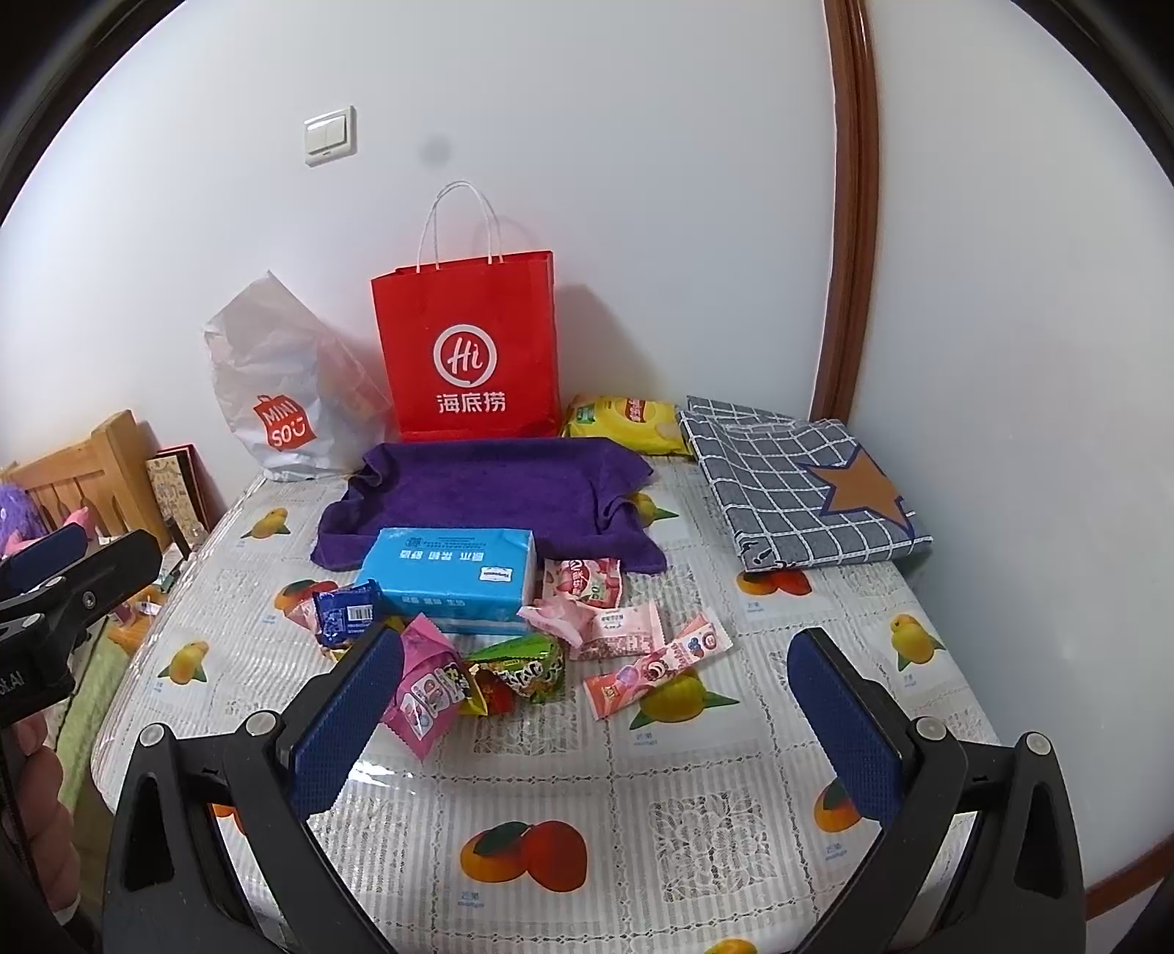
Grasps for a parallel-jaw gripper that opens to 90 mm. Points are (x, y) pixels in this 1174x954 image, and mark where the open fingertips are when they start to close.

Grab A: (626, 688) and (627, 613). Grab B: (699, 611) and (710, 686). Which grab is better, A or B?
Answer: B

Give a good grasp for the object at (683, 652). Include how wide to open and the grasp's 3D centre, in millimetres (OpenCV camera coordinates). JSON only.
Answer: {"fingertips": [[661, 639], [698, 684]], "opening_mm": 52, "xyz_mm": [67, 132, 349]}

